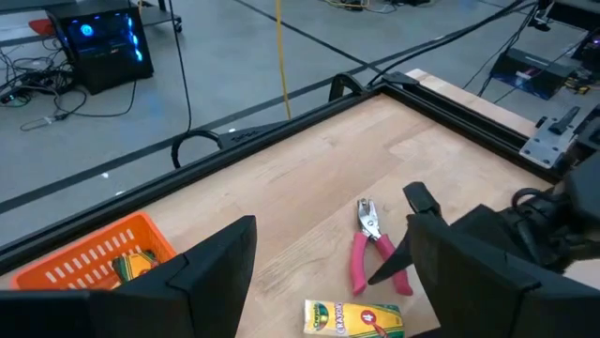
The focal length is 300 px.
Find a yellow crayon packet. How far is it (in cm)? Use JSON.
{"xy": [340, 319], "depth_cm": 28.9}
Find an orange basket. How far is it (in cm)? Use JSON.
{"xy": [76, 268], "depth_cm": 28.4}
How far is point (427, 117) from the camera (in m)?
0.596
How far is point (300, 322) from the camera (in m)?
0.301
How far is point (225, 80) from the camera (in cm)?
235.8
